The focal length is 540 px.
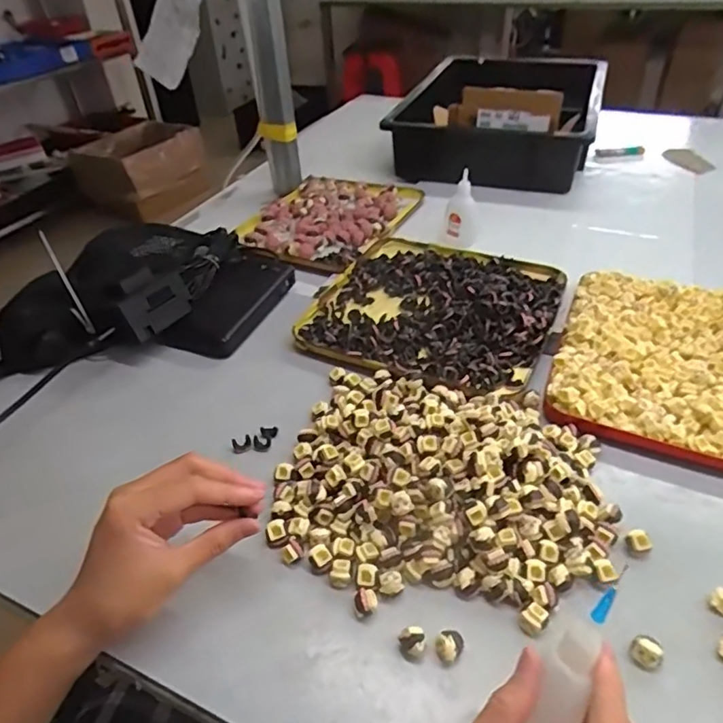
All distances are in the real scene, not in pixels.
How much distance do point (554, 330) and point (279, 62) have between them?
0.54 m

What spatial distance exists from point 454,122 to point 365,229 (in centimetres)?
24.0

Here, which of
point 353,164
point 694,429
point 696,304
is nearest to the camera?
point 694,429

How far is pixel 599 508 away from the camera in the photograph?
15.47 inches

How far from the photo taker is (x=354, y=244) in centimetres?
72.1

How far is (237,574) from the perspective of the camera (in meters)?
0.38

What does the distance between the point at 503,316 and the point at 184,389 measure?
32.7 cm

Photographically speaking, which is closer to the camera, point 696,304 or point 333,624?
point 333,624

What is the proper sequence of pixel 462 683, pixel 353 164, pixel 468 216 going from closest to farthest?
1. pixel 462 683
2. pixel 468 216
3. pixel 353 164

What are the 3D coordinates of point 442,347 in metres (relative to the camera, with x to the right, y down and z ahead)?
(0.080, -0.014, 0.539)

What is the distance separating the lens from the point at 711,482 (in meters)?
0.41

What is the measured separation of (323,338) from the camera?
0.55 metres

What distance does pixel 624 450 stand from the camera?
1.429 feet

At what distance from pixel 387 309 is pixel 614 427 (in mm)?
264

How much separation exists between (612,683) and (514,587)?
10.9cm

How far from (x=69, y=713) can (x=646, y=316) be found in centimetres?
65.7

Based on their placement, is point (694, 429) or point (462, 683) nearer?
point (462, 683)

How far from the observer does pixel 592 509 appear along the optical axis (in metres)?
0.39

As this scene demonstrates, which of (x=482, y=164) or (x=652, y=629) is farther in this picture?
(x=482, y=164)

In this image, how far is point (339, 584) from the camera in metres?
0.37

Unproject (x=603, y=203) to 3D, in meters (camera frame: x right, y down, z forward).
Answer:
(0.357, -0.233, 0.802)

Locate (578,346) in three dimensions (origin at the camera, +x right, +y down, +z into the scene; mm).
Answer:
(203, -14, 508)

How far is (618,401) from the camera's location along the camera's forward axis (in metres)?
0.46
